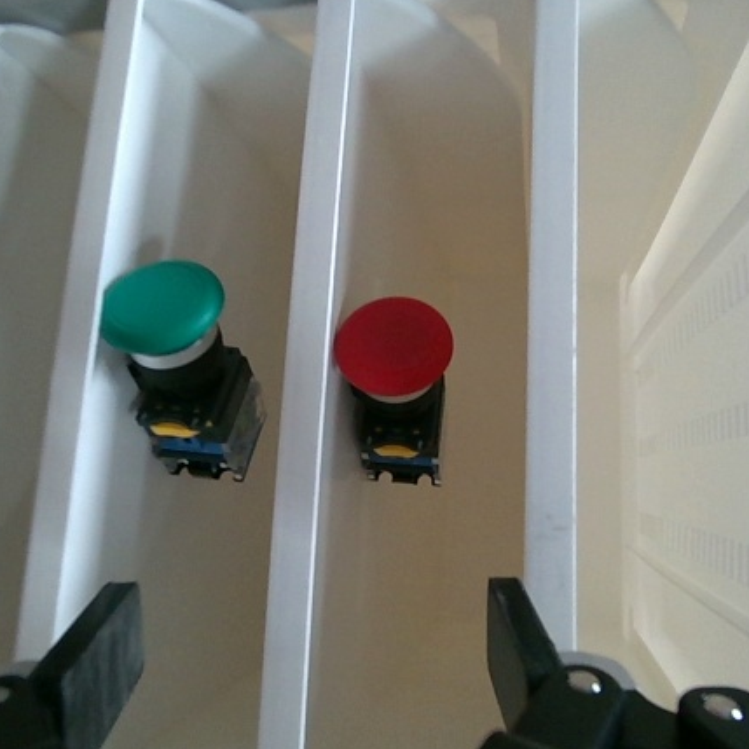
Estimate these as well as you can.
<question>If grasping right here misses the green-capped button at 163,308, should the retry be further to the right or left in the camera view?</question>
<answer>left</answer>
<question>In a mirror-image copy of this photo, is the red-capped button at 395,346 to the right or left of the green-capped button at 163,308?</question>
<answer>left</answer>
